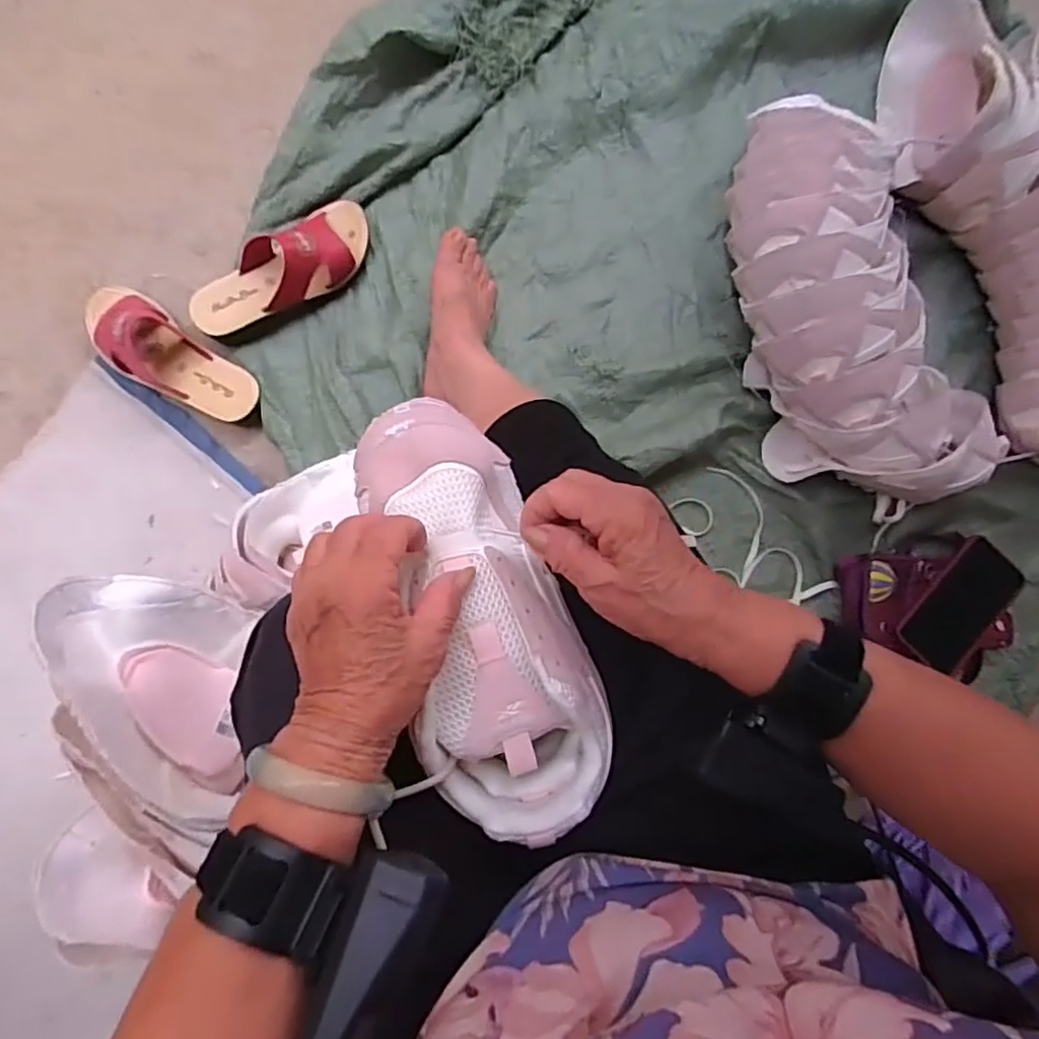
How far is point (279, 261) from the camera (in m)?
0.706
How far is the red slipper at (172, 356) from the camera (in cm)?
72.5
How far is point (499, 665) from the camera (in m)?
0.348
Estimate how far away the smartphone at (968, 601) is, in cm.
73.6
